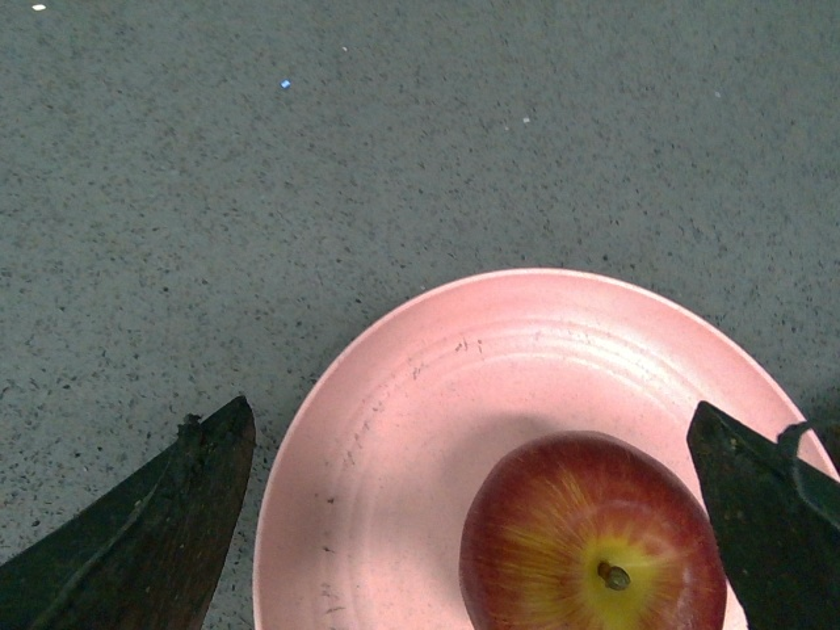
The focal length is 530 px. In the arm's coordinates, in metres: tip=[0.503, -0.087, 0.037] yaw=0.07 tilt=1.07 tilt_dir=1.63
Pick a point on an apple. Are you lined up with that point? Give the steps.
Apple: at (584, 537)
Going straight down, the gripper lands at: (433, 529)
Offset right in the picture ≈ 0.038 m
Offset up in the picture ≈ -0.013 m
Picture right, in the arm's axes = (cos(yaw), sin(yaw)) = (cos(0.07), sin(0.07)) = (0.998, 0.070)
Picture up, in the arm's axes = (-sin(yaw), cos(yaw)) = (-0.070, 0.998)
Move = offset right · picture right + offset up · picture up = 0.038 · (0.998, 0.070) + (-0.013) · (-0.070, 0.998) = (0.039, -0.010) m
New position = tip + move = (0.503, -0.087) + (0.039, -0.010) = (0.542, -0.097) m
Distance to move = √(0.039² + (-0.010)²) = 0.040 m
Lined up (within 0.02 m)? 0.040 ≥ 0.02, so no
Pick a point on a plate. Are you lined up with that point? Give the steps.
Plate: at (500, 360)
Going straight down, the gripper lands at: (433, 529)
Offset right in the picture ≈ 0.030 m
Offset up in the picture ≈ 0.070 m
Picture right, in the arm's axes = (cos(yaw), sin(yaw)) = (cos(0.07), sin(0.07)) = (0.998, 0.070)
Picture up, in the arm's axes = (-sin(yaw), cos(yaw)) = (-0.070, 0.998)
Move = offset right · picture right + offset up · picture up = 0.030 · (0.998, 0.070) + 0.070 · (-0.070, 0.998) = (0.025, 0.072) m
New position = tip + move = (0.503, -0.087) + (0.025, 0.072) = (0.528, -0.015) m
Distance to move = √(0.025² + 0.072²) = 0.076 m
Lined up (within 0.02 m)? 0.076 ≥ 0.02, so no
